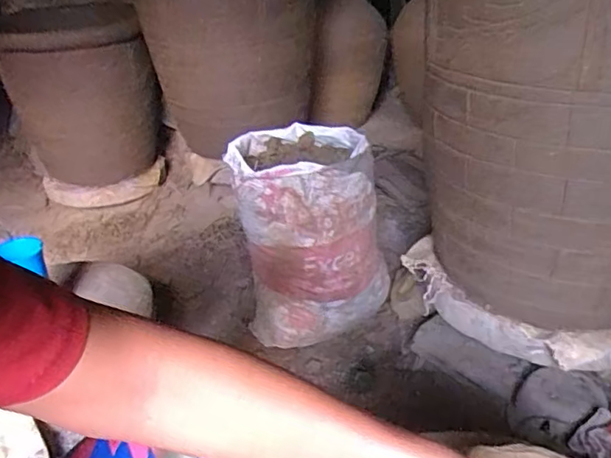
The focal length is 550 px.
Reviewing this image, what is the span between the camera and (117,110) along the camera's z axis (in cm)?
155.5

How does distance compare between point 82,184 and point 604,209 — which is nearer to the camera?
point 604,209

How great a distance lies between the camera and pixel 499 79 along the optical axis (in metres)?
0.61

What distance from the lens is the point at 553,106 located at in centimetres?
58.4

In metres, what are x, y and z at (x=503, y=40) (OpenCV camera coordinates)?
(0.211, -0.201, 0.587)

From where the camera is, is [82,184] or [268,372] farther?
[82,184]

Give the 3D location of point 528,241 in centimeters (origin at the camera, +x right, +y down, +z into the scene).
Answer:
(28.2, 1.5, 69.6)

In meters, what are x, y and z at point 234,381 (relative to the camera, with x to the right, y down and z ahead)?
(-0.042, 0.091, 0.329)

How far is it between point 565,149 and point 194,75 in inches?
33.66

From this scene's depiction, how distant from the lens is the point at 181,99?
1.33 metres

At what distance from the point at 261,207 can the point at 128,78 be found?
0.74 m

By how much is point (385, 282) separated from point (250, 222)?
0.34 metres

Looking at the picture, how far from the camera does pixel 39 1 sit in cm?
173.3

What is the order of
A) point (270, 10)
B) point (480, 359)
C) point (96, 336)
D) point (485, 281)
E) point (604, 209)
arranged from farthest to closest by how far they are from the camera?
1. point (270, 10)
2. point (480, 359)
3. point (485, 281)
4. point (604, 209)
5. point (96, 336)

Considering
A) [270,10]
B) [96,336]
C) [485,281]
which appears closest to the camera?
[96,336]

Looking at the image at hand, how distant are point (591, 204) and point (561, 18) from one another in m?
0.21

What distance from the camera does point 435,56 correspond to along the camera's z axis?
681 mm

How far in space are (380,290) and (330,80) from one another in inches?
31.54

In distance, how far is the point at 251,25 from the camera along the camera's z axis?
115.0 centimetres

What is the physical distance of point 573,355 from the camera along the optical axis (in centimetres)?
73.0

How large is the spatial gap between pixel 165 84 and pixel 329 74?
1.808ft

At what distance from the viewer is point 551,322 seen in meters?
0.75

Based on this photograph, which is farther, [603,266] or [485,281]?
[485,281]
